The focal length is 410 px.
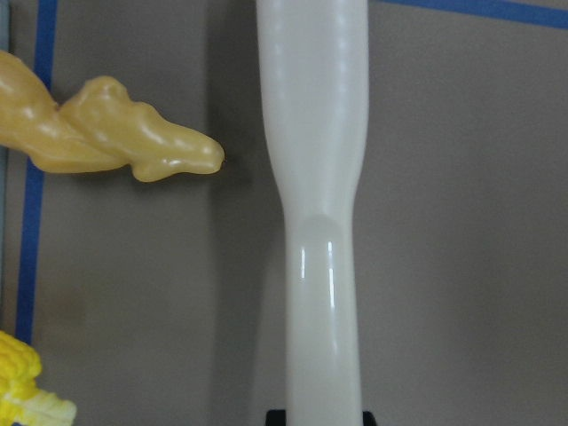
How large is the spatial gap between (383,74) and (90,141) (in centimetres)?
14.8

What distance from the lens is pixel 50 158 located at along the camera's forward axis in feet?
0.62

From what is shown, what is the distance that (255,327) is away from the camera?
0.749 feet

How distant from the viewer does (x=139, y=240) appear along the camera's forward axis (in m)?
0.22

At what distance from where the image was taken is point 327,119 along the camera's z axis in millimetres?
137

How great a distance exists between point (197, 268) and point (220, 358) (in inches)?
2.10

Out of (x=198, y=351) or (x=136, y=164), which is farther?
(x=198, y=351)

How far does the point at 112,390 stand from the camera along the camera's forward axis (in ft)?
0.76

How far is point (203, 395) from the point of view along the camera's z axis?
23.3cm

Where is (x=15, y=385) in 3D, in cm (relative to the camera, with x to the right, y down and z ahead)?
(-12.1, 7.8, 18.3)

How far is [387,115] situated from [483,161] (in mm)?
57

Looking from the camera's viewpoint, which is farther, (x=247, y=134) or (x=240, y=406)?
(x=240, y=406)

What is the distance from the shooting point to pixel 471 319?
0.23 metres

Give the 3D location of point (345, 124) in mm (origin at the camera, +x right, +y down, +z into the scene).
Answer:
(20, -29, 139)

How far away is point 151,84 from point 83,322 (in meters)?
0.13

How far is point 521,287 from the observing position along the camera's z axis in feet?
0.74

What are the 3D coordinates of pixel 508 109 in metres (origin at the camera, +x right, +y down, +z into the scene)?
(0.117, -0.053, 0.214)

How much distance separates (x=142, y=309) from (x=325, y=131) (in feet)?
0.49

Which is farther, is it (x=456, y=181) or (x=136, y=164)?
(x=456, y=181)

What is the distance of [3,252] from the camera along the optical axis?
0.22 meters

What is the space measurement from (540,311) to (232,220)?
0.587ft
